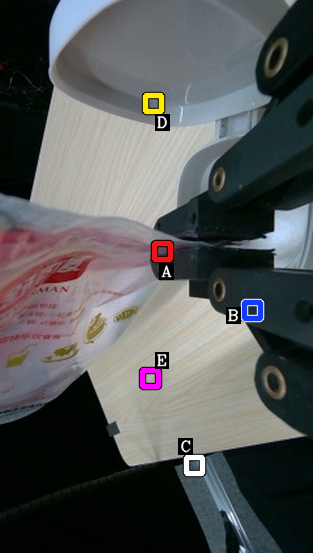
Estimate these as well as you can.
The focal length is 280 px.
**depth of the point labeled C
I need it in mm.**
1274

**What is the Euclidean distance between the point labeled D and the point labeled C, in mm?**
1484

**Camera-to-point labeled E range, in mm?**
394

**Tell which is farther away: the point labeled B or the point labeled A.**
point labeled A

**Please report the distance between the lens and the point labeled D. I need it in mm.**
135

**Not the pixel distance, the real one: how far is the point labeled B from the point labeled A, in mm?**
46

